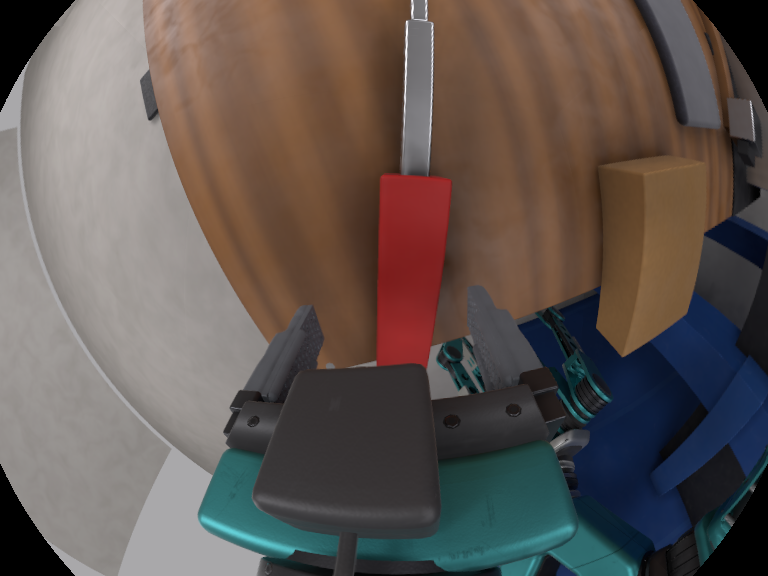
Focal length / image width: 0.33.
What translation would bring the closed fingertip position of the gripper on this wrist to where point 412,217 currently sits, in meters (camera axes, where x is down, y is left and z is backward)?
(-0.052, -0.010, 0.033)

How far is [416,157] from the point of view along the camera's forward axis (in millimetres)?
119

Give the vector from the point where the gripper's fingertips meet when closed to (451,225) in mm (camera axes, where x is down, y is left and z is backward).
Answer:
(-58, -40, -3)

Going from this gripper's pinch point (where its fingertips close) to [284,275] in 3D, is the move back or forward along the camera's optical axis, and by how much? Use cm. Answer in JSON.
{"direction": "forward", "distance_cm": 2.4}

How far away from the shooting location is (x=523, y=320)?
4.038 ft

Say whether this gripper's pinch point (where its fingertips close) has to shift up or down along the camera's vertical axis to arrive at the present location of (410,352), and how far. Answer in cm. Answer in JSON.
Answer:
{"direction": "down", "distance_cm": 2.6}

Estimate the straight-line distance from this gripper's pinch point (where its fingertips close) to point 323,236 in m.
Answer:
0.07

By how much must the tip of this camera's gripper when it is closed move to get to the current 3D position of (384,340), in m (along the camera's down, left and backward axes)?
(0.017, 0.004, -0.003)

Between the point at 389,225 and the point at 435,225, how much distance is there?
2.4 cm

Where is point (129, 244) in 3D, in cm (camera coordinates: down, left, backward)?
(-29.2, 171.1, -107.9)

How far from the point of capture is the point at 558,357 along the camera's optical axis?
947 millimetres

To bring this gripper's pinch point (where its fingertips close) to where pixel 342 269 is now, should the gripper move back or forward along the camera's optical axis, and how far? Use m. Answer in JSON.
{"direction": "forward", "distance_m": 0.020}

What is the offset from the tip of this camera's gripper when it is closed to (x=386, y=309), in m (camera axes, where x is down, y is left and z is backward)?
(-0.004, 0.003, 0.008)

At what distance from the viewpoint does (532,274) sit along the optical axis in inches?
6.85

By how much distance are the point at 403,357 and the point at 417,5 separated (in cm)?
22.1

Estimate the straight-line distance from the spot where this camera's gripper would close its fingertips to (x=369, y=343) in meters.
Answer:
0.06

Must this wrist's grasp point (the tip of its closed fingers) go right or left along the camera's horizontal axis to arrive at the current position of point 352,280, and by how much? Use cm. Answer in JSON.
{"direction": "left", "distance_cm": 2.7}

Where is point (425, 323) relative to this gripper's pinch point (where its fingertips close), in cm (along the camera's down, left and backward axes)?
(0.5, -2.1, 0.4)

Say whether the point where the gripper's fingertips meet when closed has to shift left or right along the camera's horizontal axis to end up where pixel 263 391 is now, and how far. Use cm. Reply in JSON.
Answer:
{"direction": "left", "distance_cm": 5.5}
